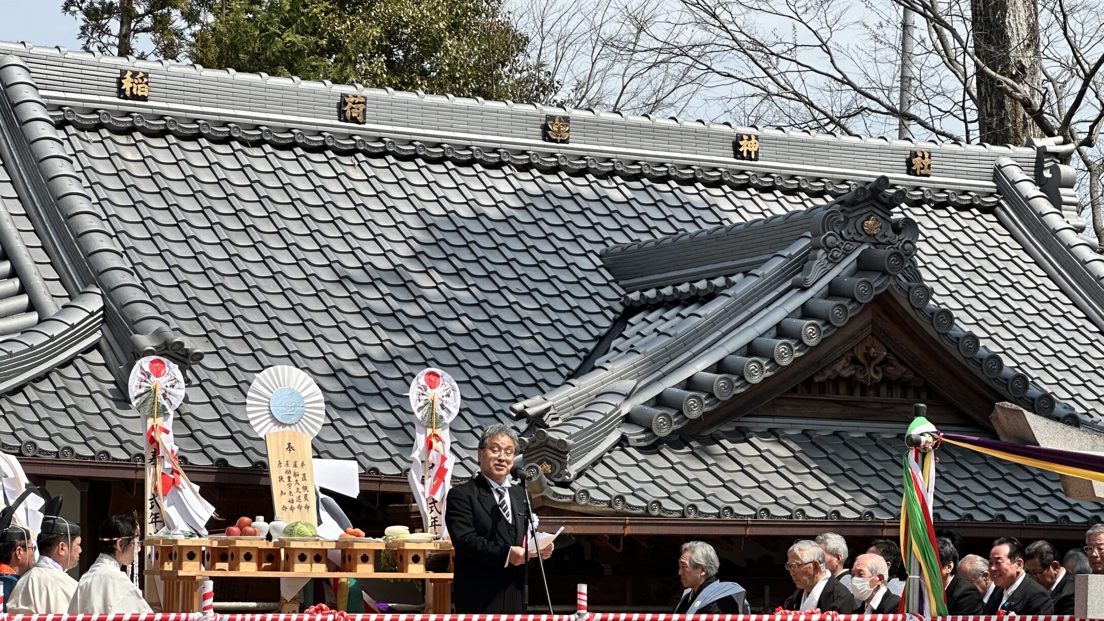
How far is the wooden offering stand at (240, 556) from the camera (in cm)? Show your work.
Endpoints: (208, 554), (280, 554)
True span ≈ 36.7 cm
Apparent span = 280 − 208 = 72 px
Focal length ≈ 3380 px
Distance = focal length × true span ÷ apparent span = 3380 × 36.7 ÷ 72 = 1722.9 cm
